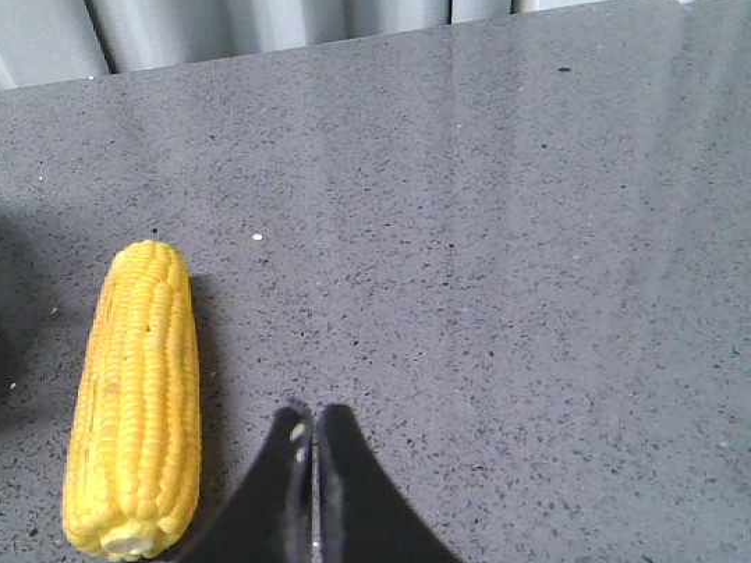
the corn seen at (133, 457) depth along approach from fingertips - 11cm
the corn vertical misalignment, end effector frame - down by 8cm
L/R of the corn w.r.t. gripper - left
